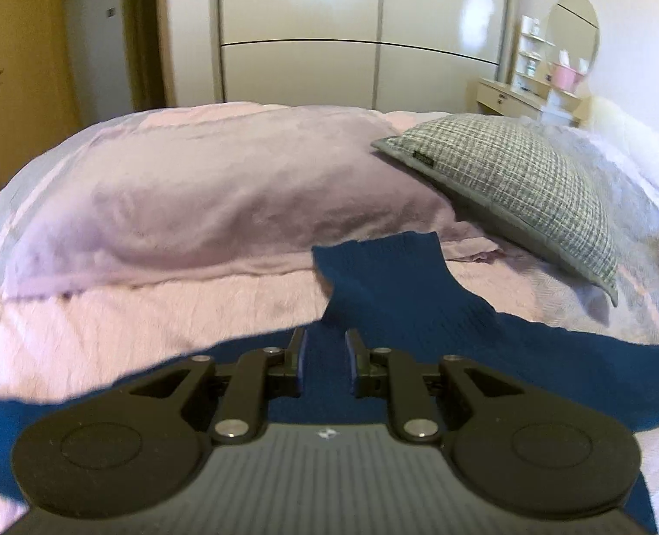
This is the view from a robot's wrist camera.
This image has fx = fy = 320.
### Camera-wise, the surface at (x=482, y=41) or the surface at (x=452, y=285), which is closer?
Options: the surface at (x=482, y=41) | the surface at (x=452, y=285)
the surface at (x=452, y=285)

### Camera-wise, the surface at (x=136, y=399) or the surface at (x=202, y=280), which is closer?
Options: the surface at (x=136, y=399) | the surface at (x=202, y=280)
the surface at (x=136, y=399)

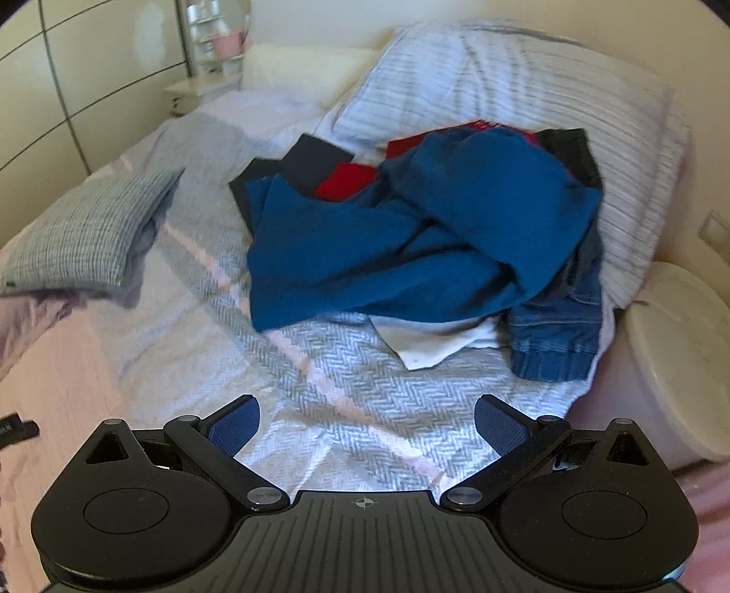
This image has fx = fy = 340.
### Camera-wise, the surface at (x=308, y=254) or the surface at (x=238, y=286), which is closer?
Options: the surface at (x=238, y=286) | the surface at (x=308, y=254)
the surface at (x=308, y=254)

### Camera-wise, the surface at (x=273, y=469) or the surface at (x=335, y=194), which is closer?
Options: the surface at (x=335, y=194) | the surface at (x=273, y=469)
the surface at (x=273, y=469)

